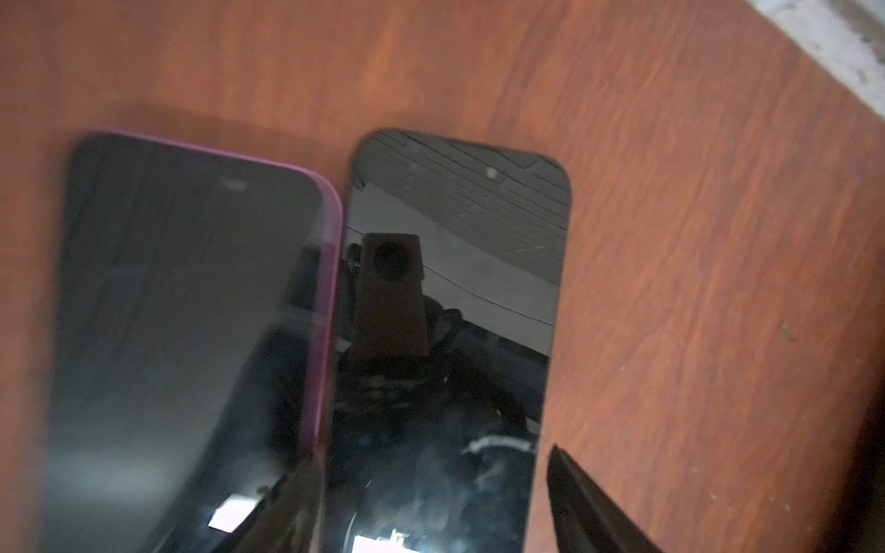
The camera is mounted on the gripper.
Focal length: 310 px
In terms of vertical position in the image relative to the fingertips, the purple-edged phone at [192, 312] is further up.
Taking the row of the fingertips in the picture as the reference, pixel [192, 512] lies below it.
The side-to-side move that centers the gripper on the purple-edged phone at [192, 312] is 8 centimetres left.
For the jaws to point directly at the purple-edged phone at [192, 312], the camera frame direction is up.
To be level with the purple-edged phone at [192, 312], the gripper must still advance 2 centimetres.
